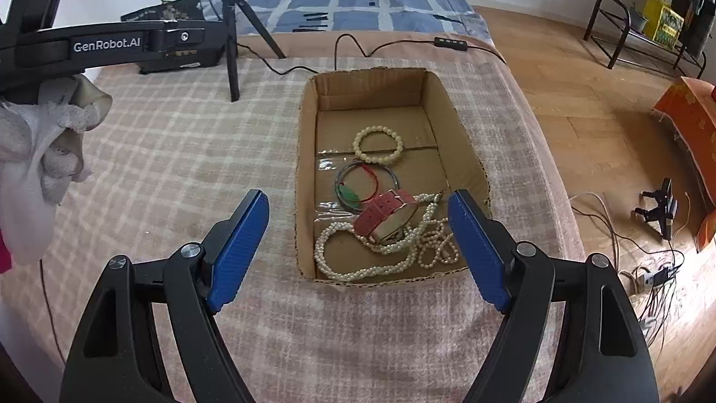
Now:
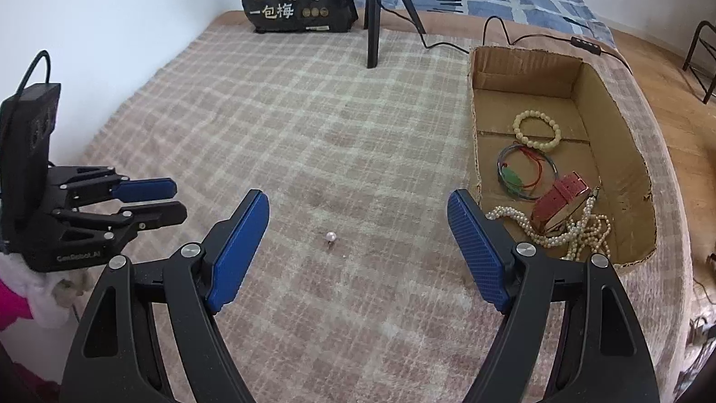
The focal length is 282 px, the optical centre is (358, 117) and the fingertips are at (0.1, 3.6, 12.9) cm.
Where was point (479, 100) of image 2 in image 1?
[324, 122]
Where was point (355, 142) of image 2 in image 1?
[218, 177]
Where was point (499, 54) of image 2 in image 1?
[337, 78]
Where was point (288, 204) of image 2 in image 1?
[174, 238]
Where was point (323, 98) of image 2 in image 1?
[192, 138]
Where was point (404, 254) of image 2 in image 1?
[262, 270]
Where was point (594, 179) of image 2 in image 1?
[440, 183]
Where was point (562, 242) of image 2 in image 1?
[398, 249]
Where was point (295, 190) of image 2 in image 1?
[177, 225]
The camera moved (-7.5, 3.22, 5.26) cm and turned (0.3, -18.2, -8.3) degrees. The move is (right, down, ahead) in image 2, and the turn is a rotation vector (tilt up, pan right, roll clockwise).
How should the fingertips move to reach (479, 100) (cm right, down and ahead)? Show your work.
In image 1: (324, 122)
Lens distortion: too large to triangulate
Estimated depth ≈ 32.1 cm
Right of the camera ≈ 14.9 cm
Down from the camera ≈ -2.1 cm
Offset = (right, down, depth) - fingertips = (14.9, -2.1, 32.1) - (0.1, 3.6, 12.9) = (14.8, -5.7, 19.2) cm
Is that point where the fingertips would close? no
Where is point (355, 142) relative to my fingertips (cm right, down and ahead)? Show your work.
In image 1: (218, 177)
Lens distortion: too large to triangulate
Estimated depth ≈ 30.9 cm
Right of the camera = (x - centre x) · depth / focal length = (355 - 358) · 30.9 / 282 = -0.3 cm
Down from the camera = (y - centre y) · depth / focal length = (142 - 117) · 30.9 / 282 = 2.7 cm
Offset = (right, down, depth) - fingertips = (-0.3, 2.7, 30.9) - (0.1, 3.6, 12.9) = (-0.4, -0.9, 18.0) cm
Is that point where the fingertips would close? no
